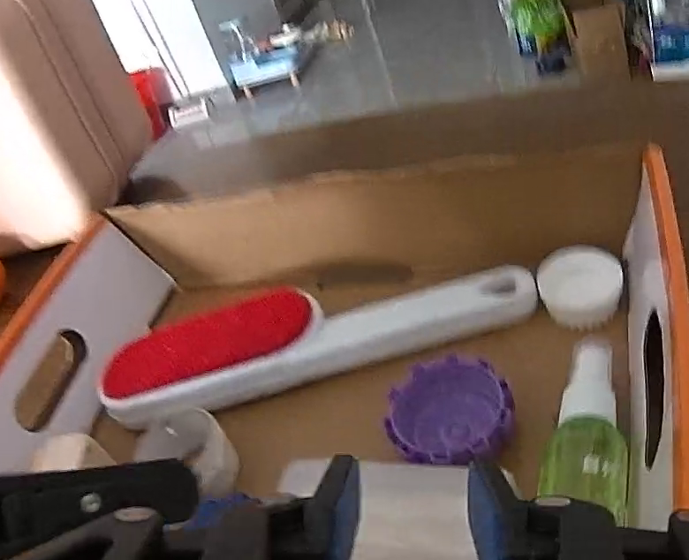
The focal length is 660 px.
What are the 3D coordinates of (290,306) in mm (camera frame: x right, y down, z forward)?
(-28, 14, 334)

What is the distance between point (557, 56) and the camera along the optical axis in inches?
88.28

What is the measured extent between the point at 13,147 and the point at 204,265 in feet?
0.716

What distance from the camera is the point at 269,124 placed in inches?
105.79

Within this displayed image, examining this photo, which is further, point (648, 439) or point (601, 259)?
point (601, 259)

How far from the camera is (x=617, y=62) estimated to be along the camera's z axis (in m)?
1.948

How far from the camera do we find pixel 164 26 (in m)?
2.699

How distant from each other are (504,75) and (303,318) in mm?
2259

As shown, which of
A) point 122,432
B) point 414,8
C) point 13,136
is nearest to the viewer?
point 122,432

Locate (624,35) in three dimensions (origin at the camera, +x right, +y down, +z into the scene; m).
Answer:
(0.904, -0.823, 1.925)

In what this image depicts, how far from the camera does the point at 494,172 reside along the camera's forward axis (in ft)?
1.015

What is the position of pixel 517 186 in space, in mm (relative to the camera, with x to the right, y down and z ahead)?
(83, -46, 310)

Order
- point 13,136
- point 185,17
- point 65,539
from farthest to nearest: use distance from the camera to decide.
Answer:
point 185,17, point 13,136, point 65,539

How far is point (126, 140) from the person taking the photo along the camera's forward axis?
0.565m

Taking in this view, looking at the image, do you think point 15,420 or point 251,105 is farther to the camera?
point 251,105

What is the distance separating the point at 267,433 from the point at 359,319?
0.236 ft

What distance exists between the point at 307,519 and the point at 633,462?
0.579 feet

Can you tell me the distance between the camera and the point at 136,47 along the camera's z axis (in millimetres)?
2780

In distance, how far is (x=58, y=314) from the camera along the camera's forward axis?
1.176ft

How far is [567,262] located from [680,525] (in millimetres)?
241

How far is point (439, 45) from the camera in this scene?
109.75 inches

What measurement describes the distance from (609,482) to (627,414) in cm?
5.6

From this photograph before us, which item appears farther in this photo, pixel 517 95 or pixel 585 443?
pixel 517 95
